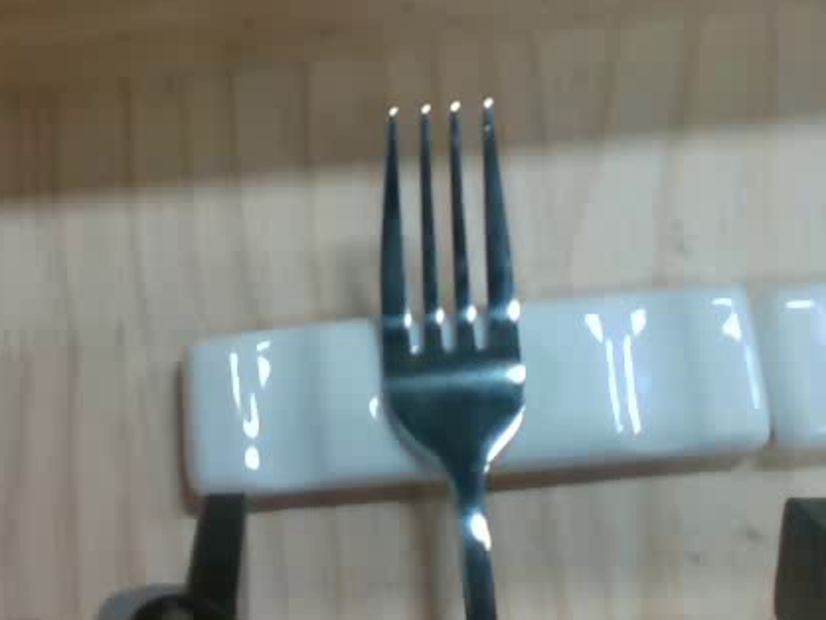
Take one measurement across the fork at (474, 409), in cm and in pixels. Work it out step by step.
Physical size ≈ 2.5 cm
Opposite edges: (391, 416), (521, 406)
Size in the image = sqrt((521 - 391)^2 + (416 - 406)^2) = 130 px
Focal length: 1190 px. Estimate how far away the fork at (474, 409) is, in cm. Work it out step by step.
Distance from the camera = focal length * physical size / size in the image = 1190 * 2.5 / 130 = 22.9 cm
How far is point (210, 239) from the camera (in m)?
0.264
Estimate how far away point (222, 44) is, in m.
0.265
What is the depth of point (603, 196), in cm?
25.9
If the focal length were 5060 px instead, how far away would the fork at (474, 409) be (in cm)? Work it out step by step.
Distance from the camera = focal length * physical size / size in the image = 5060 * 2.5 / 130 = 97.3 cm
